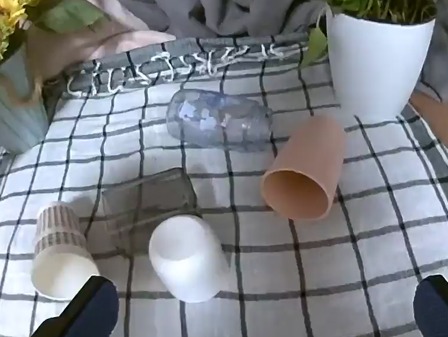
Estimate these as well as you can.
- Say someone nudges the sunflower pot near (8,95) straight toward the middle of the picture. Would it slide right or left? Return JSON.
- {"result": "right"}
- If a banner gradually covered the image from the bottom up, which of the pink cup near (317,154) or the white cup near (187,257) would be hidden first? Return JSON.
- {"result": "the white cup"}
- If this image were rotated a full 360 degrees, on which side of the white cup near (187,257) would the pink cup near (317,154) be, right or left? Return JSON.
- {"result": "right"}
